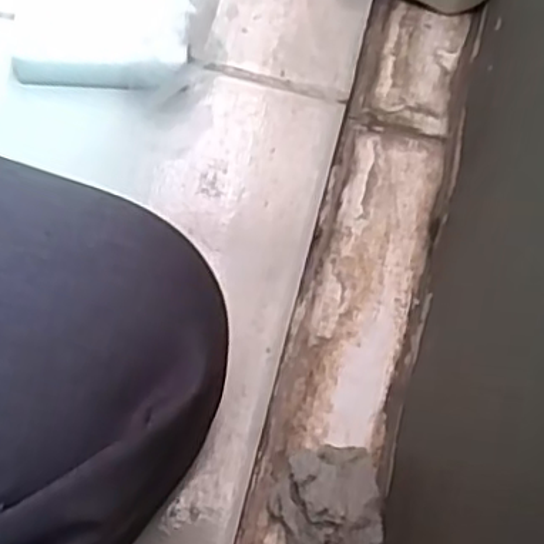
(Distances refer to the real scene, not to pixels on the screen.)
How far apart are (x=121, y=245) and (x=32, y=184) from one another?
5.0 centimetres

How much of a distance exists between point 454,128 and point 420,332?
13.6 centimetres

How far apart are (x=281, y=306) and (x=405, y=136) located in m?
0.144

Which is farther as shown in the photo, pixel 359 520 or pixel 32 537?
pixel 359 520

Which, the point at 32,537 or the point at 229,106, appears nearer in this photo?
the point at 32,537

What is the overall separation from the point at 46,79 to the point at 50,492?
0.917 ft

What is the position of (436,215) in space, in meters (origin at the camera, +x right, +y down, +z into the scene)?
(0.100, -0.034, 0.495)

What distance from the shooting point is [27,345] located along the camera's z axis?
11.27 inches

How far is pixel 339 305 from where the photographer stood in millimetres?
472

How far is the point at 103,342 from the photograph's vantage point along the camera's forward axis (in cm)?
29.7

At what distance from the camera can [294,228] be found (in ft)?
1.526

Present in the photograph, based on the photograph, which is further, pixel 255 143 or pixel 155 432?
pixel 255 143

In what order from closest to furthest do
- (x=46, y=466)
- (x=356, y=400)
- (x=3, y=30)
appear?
(x=46, y=466), (x=356, y=400), (x=3, y=30)

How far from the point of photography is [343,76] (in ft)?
1.630

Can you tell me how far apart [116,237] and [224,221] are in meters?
0.148

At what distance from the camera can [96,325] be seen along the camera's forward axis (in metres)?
0.298

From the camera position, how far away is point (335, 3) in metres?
0.525

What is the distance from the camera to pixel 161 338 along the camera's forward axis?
30.8cm

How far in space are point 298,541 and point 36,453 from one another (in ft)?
0.581

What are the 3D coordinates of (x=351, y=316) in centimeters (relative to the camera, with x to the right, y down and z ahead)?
(4.6, 2.6, 46.9)

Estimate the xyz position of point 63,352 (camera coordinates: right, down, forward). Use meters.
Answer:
(-0.077, 0.030, 0.290)

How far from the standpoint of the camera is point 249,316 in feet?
1.445

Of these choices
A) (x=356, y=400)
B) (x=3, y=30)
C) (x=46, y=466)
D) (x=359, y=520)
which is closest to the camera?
(x=46, y=466)
